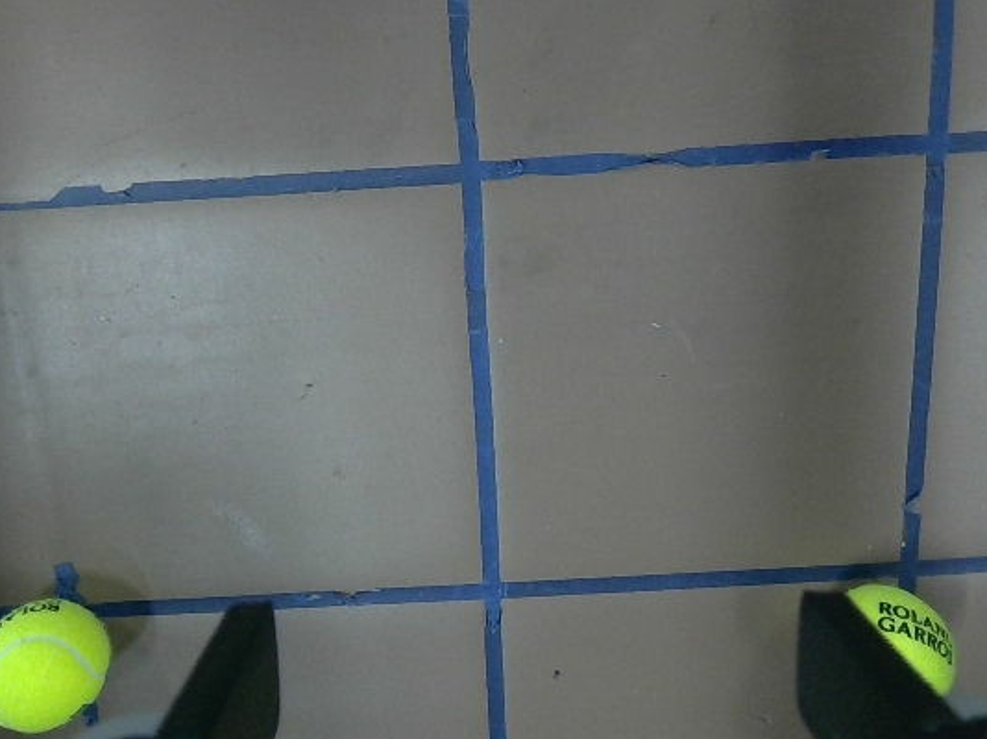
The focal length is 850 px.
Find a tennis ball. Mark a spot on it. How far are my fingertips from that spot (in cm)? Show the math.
Where the fingertips would meet: at (532, 623), depth ~ 16.0 cm
Tennis ball: at (39, 667), depth ~ 43.7 cm
Forward = object depth - fingertip depth = 43.7 - 16.0 = 27.7 cm
Right of the fingertips ~ -23.5 cm
Down from the fingertips ~ 12.8 cm
Straight-line distance = sqrt(forward**2 + right**2 + down**2) = sqrt(27.7**2 + (-23.5)**2 + 12.8**2) = 38.5 cm
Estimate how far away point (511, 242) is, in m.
0.445
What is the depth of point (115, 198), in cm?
44.0
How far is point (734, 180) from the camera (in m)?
0.438
